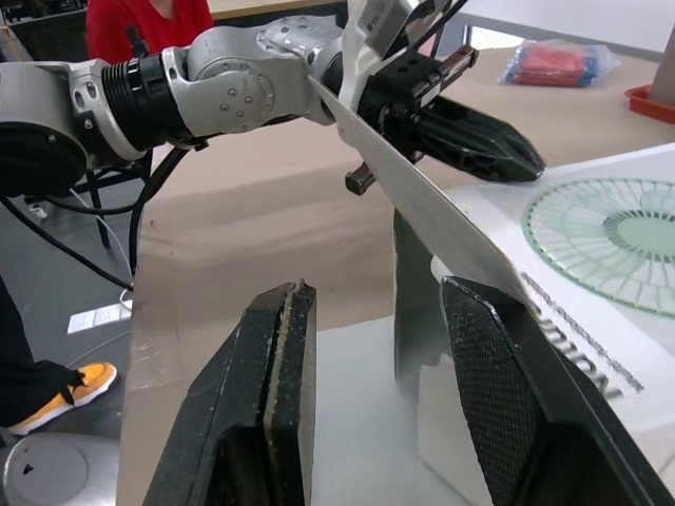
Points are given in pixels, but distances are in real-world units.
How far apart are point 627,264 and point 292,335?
0.15 m

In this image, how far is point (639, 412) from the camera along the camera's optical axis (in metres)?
0.11

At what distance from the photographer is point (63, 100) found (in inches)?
9.59

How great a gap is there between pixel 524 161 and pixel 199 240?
261mm

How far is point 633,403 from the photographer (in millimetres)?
113

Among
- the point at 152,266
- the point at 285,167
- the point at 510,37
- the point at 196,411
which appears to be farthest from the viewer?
the point at 510,37

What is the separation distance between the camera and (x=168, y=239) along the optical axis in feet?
1.18

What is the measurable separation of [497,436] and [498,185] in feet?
0.55

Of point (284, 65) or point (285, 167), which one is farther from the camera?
point (285, 167)

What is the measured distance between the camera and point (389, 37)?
0.19 m

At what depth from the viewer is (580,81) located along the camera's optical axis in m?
0.55

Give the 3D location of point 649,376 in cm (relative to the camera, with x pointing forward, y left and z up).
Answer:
(11.9, -9.0, -3.6)

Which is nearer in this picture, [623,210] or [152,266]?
[623,210]

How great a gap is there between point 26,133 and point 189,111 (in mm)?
88

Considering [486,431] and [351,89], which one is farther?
[351,89]

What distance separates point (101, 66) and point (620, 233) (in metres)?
0.30

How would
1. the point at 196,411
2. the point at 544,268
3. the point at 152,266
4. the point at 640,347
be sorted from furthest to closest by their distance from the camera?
1. the point at 152,266
2. the point at 544,268
3. the point at 640,347
4. the point at 196,411

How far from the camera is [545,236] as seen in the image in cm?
17.8

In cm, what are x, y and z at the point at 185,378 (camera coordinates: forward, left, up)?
(24.6, 9.2, -7.4)

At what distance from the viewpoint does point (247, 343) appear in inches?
2.69

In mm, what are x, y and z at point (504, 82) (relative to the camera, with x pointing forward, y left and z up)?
(615, -248, 258)

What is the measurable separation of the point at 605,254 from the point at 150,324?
270 millimetres

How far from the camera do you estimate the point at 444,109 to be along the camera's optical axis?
0.23 m
